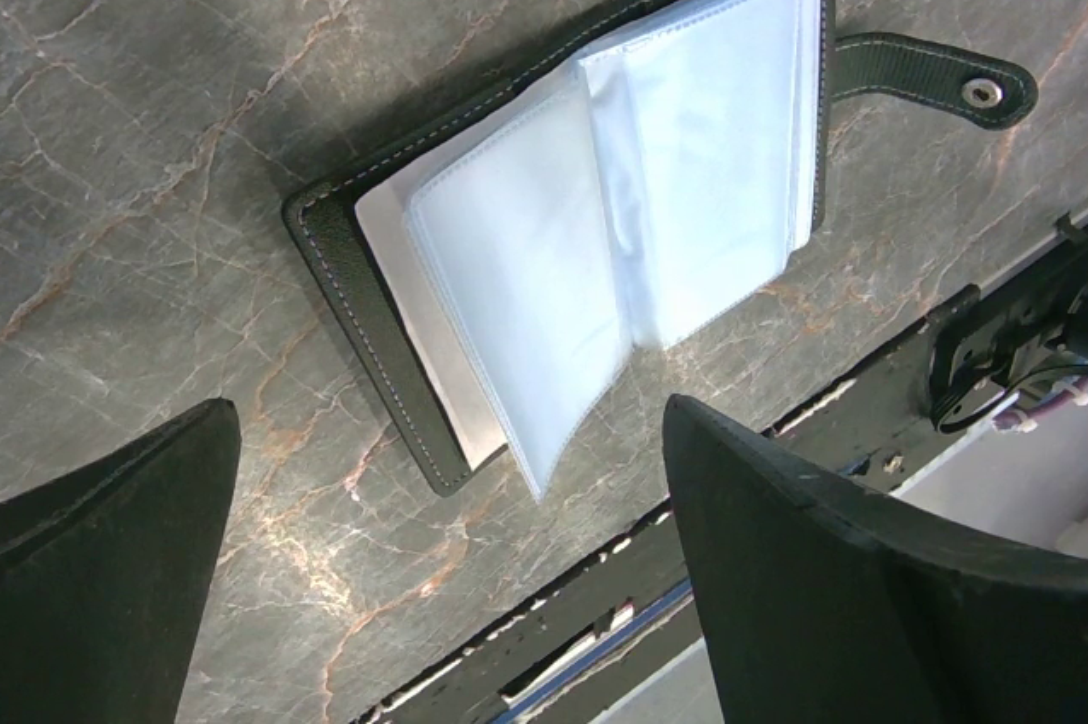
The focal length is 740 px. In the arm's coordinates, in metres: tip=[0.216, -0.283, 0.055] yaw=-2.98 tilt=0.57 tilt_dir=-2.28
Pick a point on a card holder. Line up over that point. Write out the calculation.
Card holder: pixel (964, 84)
Spot straight below the gripper: (382, 329)
Gap right in the picture ~ 0.169 m
Gap up in the picture ~ 0.044 m
Picture right, in the arm's axes = (cos(yaw), sin(yaw)) = (cos(-2.98), sin(-2.98)) = (-0.987, -0.161)
Picture up, in the arm's axes = (-sin(yaw), cos(yaw)) = (0.161, -0.987)
Move = gap right * picture right + gap up * picture up = 0.169 * (-0.987, -0.161) + 0.044 * (0.161, -0.987) = (-0.160, -0.071) m
Goal = tip + move = (0.216, -0.283) + (-0.160, -0.071) = (0.056, -0.354) m
Length of the move = sqrt((-0.160)**2 + (-0.071)**2) = 0.175 m
Lined up already (within 0.02 m)? 0.175 >= 0.02, so no
